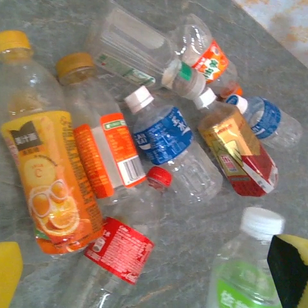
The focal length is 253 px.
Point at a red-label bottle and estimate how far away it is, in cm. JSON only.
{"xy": [118, 247], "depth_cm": 24.5}
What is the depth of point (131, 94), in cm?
29.1
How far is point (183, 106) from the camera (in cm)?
38.4
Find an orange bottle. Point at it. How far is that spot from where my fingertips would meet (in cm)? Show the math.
Where the fingertips would meet: pixel (143, 248), depth: about 9.4 cm
Orange bottle: pixel (44, 173), depth: about 21.4 cm
Ahead = object depth - fingertip depth = 21.4 - 9.4 = 12.0 cm
Right of the fingertips: about -8.3 cm
Down from the fingertips: about -1.9 cm
Straight-line distance = sqrt(ahead^2 + right^2 + down^2) = sqrt(12.0^2 + (-8.3)^2 + (-1.9)^2) = 14.7 cm
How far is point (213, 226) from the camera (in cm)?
39.6
